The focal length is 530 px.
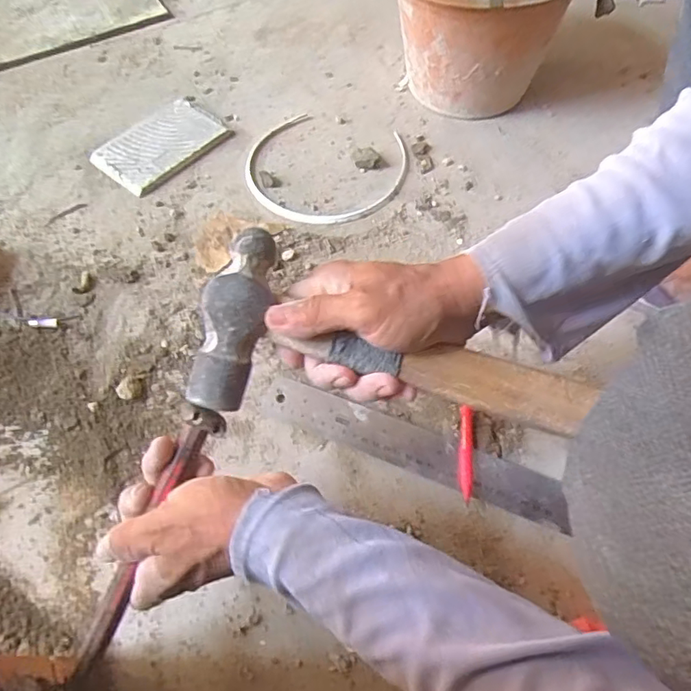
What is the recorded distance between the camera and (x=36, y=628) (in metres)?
0.391

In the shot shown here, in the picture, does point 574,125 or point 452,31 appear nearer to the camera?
point 452,31

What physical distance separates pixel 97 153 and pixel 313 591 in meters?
0.587

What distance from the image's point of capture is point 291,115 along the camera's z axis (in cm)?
68.8

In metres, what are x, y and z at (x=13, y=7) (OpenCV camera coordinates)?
(-0.494, -0.503, 0.788)

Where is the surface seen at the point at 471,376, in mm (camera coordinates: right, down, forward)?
(78, 19, 329)

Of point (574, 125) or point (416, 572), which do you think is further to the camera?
point (574, 125)

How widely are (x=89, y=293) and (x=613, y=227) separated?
0.481 metres

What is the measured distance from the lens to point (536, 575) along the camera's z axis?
0.410m

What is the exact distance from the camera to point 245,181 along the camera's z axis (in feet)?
2.044

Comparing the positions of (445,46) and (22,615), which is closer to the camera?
(22,615)

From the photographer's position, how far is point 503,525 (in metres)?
0.431

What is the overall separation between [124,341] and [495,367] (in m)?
0.363

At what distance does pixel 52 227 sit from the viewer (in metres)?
0.592

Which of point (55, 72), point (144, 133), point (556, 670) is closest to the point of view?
point (556, 670)

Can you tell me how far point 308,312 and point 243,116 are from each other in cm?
48.5

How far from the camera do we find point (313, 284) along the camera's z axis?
324mm

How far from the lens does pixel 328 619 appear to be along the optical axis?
0.845 ft

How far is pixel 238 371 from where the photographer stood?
31.4 centimetres

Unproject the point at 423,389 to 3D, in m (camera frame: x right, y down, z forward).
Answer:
(0.049, 0.027, 0.328)

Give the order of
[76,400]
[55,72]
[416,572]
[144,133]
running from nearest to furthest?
1. [416,572]
2. [76,400]
3. [144,133]
4. [55,72]

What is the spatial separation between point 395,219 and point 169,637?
1.496 ft

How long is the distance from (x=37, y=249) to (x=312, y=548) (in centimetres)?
49.1
